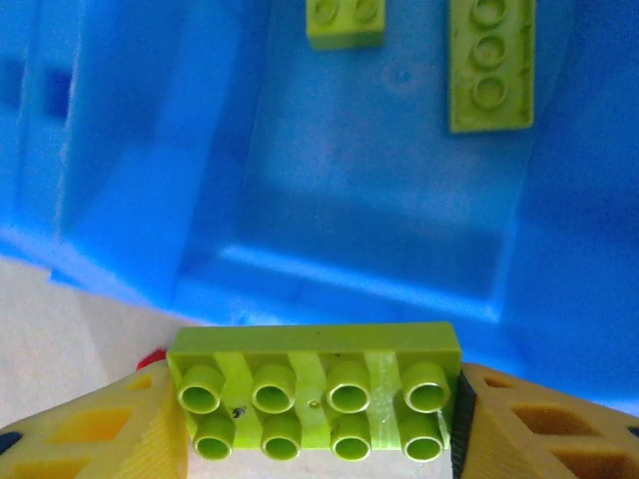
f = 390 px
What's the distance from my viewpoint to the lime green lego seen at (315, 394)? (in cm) Approx. 8.7 centimeters.
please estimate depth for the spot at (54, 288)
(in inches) Approx. 8.5 inches.
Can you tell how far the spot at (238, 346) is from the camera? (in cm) Approx. 8.5 centimeters.
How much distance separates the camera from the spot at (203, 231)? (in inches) Approx. 6.3 inches.
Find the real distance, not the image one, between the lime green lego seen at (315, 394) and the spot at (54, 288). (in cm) Approx. 19.5 centimeters.
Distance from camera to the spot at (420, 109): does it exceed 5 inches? Yes.
